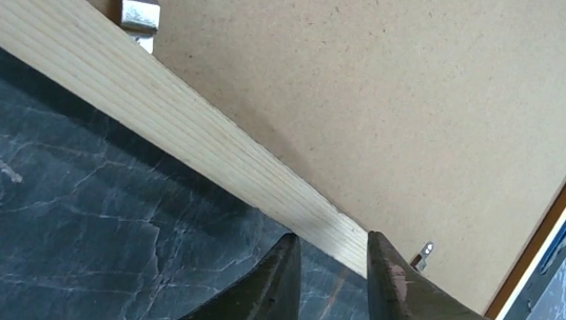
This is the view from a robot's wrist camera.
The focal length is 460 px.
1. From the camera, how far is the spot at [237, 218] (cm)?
15.0
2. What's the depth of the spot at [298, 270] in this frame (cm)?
12.8
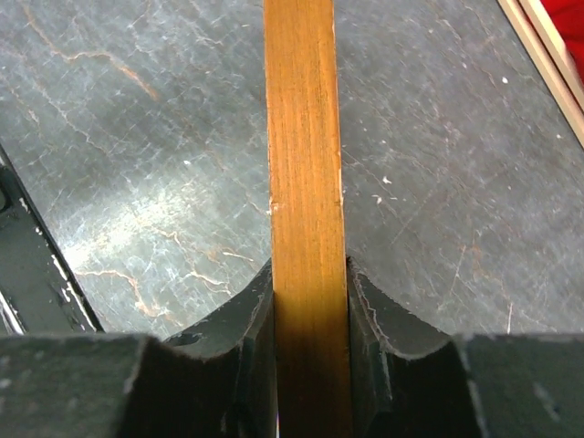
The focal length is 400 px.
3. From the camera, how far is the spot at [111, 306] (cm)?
42.9
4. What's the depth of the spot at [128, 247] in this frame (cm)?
43.5
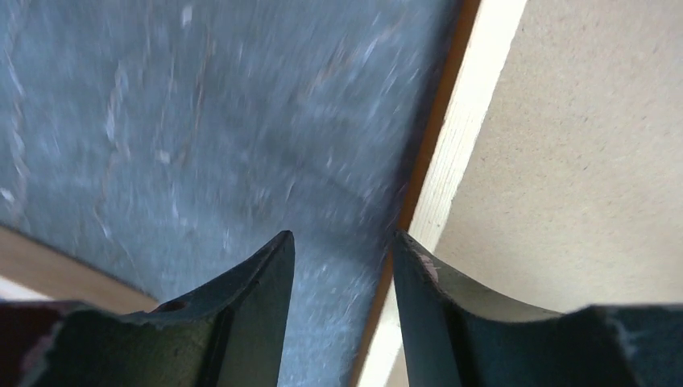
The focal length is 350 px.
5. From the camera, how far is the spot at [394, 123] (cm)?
14.8
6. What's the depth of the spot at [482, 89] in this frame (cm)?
13.2
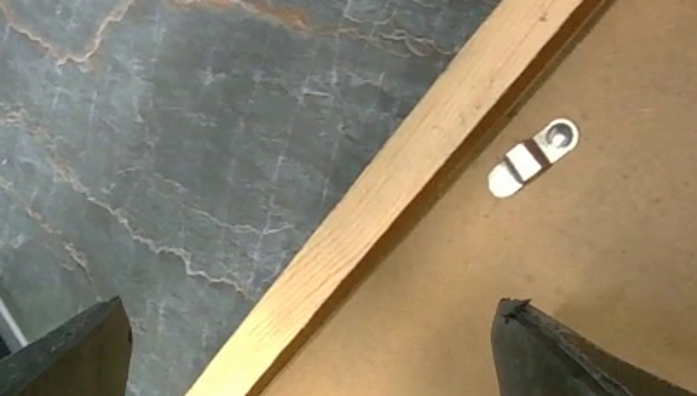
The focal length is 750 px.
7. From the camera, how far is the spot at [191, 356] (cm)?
24.2
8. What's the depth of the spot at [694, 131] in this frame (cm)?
15.2
